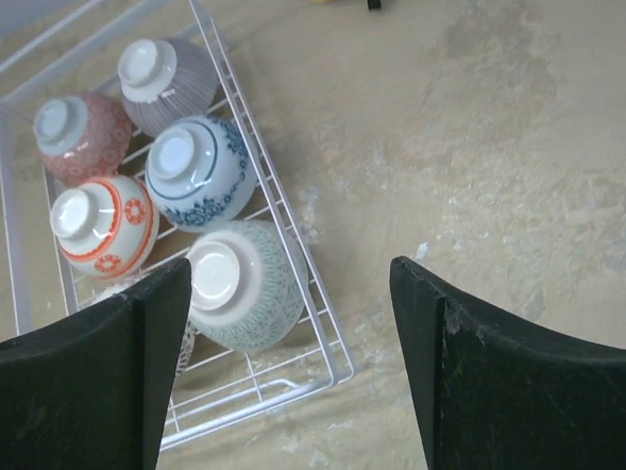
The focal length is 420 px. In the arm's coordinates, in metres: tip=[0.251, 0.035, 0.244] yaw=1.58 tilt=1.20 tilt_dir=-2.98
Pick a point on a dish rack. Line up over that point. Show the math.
Dish rack: at (225, 387)
Spot straight below the gripper: (393, 307)
Offset right in the picture ≈ -0.165 m
Offset up in the picture ≈ -0.071 m
Picture right, in the arm's axes = (cos(yaw), sin(yaw)) = (cos(1.58), sin(1.58)) = (-0.009, 1.000)
Picture up, in the arm's axes = (-sin(yaw), cos(yaw)) = (-1.000, -0.009)
Move = offset right * picture right + offset up * picture up = -0.165 * (-0.009, 1.000) + (-0.071) * (-1.000, -0.009) = (0.072, -0.164) m
Target = tip + move = (0.251, 0.035) + (0.072, -0.164) = (0.323, -0.129) m
Length of the move = sqrt(0.072^2 + (-0.164)^2) = 0.179 m
Lined up to begin with (within 0.02 m)? 0.179 >= 0.02, so no
